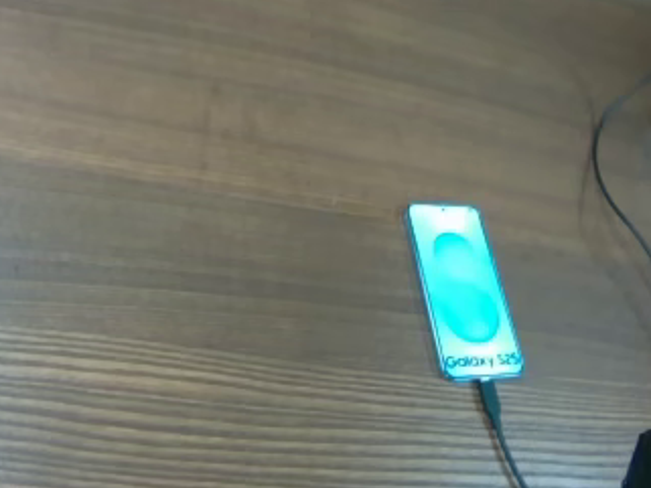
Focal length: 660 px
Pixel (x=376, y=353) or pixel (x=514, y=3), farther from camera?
pixel (x=514, y=3)

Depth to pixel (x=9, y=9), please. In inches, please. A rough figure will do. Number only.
19

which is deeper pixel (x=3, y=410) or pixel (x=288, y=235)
pixel (x=288, y=235)

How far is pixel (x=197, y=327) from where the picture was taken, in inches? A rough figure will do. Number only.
17

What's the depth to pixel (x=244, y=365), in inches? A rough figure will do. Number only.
17

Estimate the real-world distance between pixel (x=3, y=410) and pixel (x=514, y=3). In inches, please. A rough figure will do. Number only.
26

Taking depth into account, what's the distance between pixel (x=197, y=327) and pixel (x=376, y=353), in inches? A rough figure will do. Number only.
5

